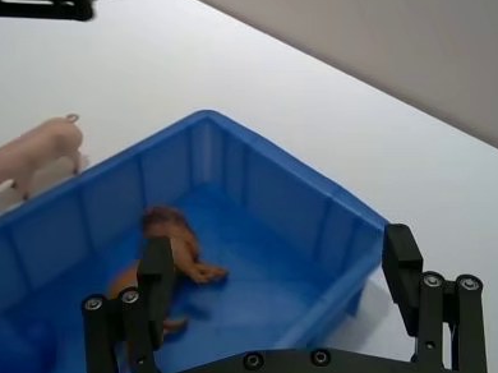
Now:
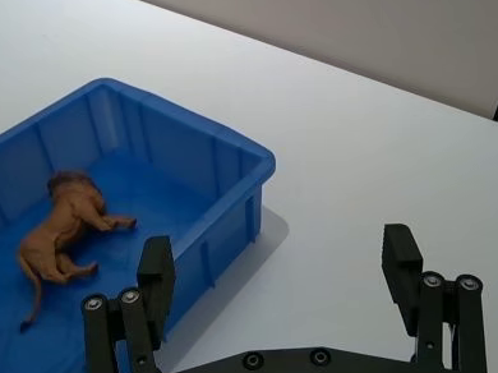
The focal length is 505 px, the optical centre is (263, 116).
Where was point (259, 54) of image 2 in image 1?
[357, 94]
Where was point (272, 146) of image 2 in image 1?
[372, 203]
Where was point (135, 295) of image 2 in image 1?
on the gripper
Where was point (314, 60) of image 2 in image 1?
[417, 110]
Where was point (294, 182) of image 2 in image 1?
hidden
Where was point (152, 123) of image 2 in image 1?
[257, 167]
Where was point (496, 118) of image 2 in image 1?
out of view
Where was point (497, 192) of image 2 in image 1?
out of view
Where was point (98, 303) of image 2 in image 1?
on the gripper
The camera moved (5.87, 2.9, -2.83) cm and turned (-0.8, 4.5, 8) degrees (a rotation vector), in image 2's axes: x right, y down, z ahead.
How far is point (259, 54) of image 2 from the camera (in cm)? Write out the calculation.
In image 1: (357, 94)
Lens distortion: small
With the camera's turn undone = (357, 94) rotated by (0.8, -4.5, -8) degrees = (312, 77)
Shift in x = 312 - 259 = 53 px
Pixels from centre = 312 - 263 = 49 px
Depth = (focal length · move right - pixels from centre · move ahead) / shift = (505 · 5.87 - 49 · (-2.83)) / 53 = (2964.35 - (-138.67)) / 53 = 3103.02 / 53 = 58.5 cm
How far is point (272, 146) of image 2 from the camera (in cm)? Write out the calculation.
In image 1: (372, 203)
Lens distortion: small
With the camera's turn undone = (372, 203) rotated by (0.8, -4.5, -8) degrees = (341, 182)
Shift in x = 341 - 272 = 69 px
Pixels from centre = 341 - 263 = 78 px
Depth = (focal length · move right - pixels from centre · move ahead) / shift = (505 · 5.87 - 78 · (-2.83)) / 69 = (2964.35 - (-220.74)) / 69 = 3185.09 / 69 = 46.2 cm
